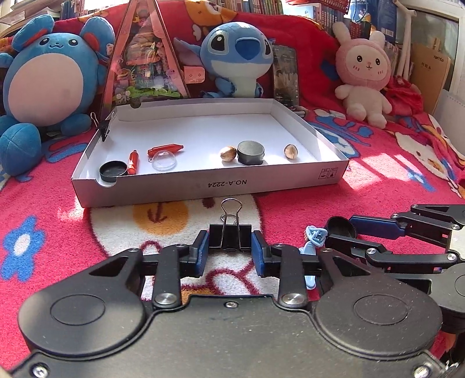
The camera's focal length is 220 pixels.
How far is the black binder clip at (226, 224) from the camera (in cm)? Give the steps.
Physical size ≈ 3.1 cm
Edges: (211, 224), (251, 225)
Apparent size = √((251 − 211)² + (225 − 224)²) = 40 px
Distance = focal length × physical size ÷ apparent size = 220 × 3.1 ÷ 40 = 17.1 cm
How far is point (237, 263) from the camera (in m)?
0.157
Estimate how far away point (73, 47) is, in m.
0.240
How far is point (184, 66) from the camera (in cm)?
38.1
